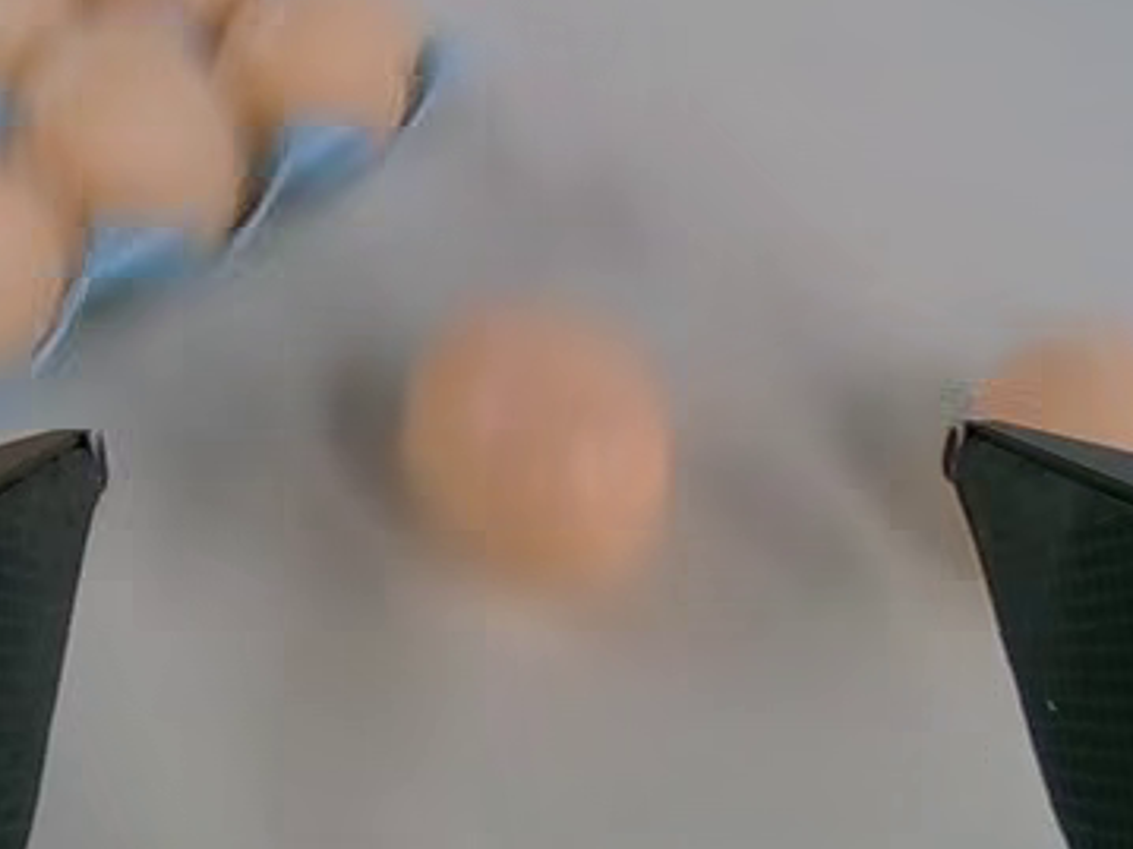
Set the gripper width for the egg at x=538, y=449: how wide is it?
approximately 4.1 cm
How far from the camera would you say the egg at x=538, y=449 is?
approximately 17.9 cm
